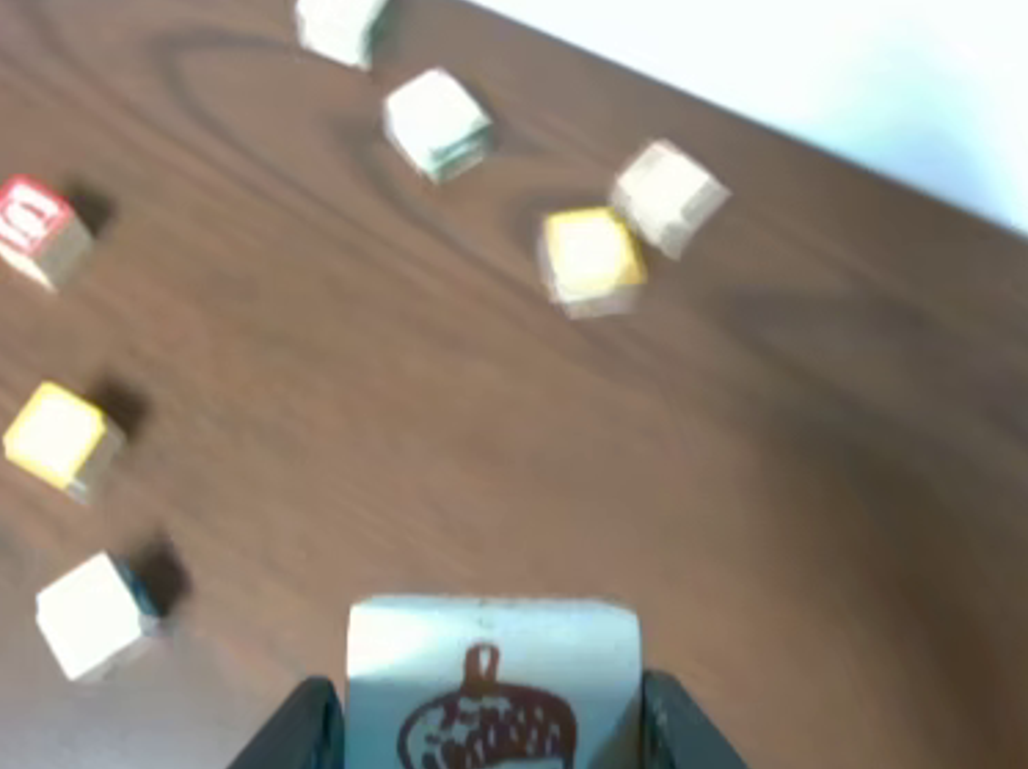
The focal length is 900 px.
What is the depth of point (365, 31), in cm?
41.6
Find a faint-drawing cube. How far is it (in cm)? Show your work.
Location: (588, 257)
Opposite edges: (582, 209), (600, 315)
Apparent span = sqrt((600 - 582)^2 + (315 - 209)^2) = 108 px
True span ≈ 4.8 cm
Depth = focal length * true span / apparent span = 900 * 4.8 / 108 = 40.0 cm
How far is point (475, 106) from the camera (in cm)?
40.7
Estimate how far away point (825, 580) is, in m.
0.379
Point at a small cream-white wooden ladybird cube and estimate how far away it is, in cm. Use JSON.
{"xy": [668, 194], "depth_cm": 39.8}
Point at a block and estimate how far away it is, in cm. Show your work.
Location: (31, 230)
Opposite edges: (8, 263), (61, 196)
Apparent span = sqrt((61 - 8)^2 + (263 - 196)^2) = 85 px
True span ≈ 3.6 cm
Depth = focal length * true span / apparent span = 900 * 3.6 / 85 = 38.1 cm
